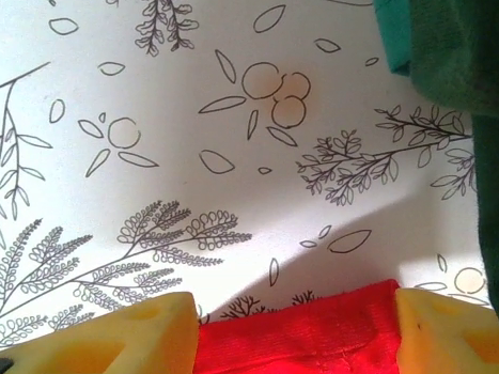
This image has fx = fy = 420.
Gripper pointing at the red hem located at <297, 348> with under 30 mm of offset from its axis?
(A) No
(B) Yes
(B) Yes
